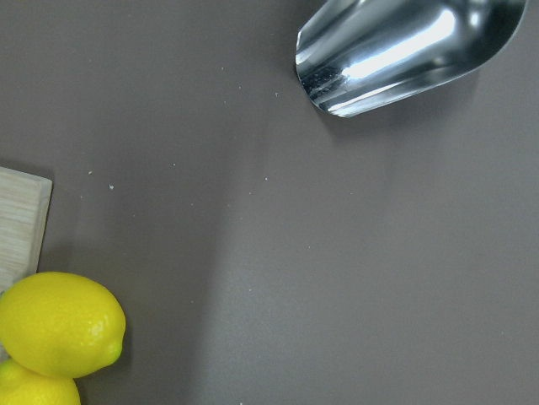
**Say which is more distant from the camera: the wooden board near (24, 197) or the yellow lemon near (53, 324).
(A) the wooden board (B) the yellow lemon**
A

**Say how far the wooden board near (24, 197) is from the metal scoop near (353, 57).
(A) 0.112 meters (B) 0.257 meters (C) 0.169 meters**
B

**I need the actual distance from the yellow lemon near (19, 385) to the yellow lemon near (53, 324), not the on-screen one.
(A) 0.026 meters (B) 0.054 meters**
B

